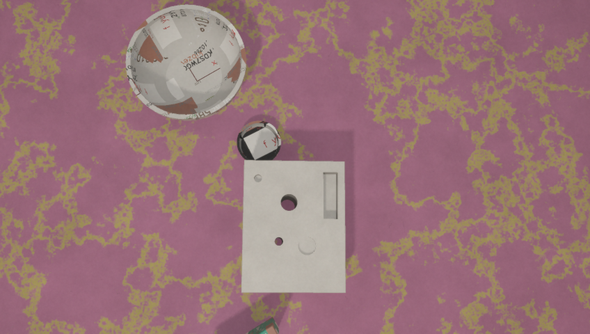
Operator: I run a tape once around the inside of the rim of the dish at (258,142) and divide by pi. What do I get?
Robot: 0.046 m
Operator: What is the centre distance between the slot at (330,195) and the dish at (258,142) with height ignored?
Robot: 0.103 m
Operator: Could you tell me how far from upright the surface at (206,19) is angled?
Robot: 13 degrees
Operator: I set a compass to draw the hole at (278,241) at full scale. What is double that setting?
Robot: 0.009 m
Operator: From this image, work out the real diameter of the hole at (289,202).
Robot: 0.018 m
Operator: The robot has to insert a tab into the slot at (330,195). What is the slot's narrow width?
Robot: 0.015 m
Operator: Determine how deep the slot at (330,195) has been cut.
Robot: 0.015 m
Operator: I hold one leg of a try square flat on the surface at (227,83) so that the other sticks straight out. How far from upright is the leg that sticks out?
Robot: 52 degrees
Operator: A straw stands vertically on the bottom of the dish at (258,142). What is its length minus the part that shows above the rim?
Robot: 0.013 m
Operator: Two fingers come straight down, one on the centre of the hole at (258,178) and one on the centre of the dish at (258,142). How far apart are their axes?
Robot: 0.049 m
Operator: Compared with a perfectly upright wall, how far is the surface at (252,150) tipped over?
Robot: 90 degrees
